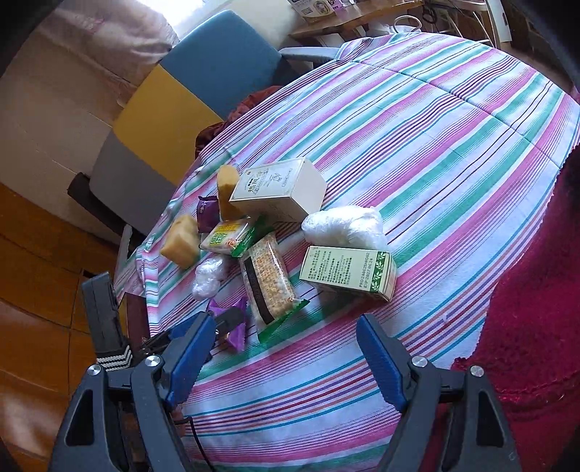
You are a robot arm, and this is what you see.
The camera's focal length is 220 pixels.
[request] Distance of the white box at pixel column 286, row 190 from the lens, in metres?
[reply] About 0.202 metres
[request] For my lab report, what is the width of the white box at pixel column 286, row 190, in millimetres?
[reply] About 66 millimetres
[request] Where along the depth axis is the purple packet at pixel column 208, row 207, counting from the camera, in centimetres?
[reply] About 32.0 centimetres
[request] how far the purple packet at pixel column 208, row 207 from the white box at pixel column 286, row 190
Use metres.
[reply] About 0.166 metres
